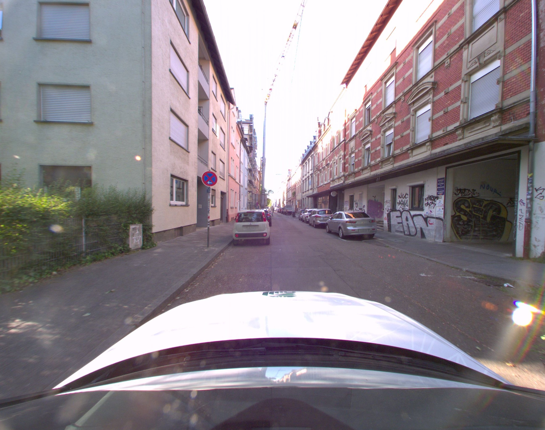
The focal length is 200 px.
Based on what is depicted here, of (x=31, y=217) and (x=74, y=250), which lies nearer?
(x=31, y=217)

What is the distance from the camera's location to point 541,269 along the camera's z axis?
16.8 ft

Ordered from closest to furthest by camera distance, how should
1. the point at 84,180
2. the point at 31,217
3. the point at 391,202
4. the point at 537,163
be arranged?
the point at 31,217 → the point at 537,163 → the point at 84,180 → the point at 391,202

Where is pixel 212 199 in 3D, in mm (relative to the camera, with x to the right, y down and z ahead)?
(-5055, -1130, 16209)

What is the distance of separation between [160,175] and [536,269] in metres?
11.6

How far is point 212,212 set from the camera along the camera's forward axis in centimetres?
1543

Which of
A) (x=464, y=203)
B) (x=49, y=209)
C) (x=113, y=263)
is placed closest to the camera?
(x=49, y=209)

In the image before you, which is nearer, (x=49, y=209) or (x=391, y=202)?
(x=49, y=209)

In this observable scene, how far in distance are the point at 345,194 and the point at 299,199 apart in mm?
31653

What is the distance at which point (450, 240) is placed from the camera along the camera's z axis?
9015 mm

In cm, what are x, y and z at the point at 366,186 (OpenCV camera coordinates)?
(722, -212, 1636)

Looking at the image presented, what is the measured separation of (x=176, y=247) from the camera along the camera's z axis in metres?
7.25

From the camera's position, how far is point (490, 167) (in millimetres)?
9071

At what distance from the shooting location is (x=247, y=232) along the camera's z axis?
8.55 metres

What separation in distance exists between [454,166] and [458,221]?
8.10ft

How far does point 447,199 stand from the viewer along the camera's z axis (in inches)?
354

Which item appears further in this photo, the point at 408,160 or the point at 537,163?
the point at 408,160

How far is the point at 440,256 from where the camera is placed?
6.88 meters

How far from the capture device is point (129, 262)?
208 inches

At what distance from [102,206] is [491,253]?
1217cm

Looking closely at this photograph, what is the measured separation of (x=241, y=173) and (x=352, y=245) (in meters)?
25.0

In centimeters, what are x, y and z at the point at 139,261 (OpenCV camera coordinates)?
(-360, 123, 537)

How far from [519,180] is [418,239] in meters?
4.42
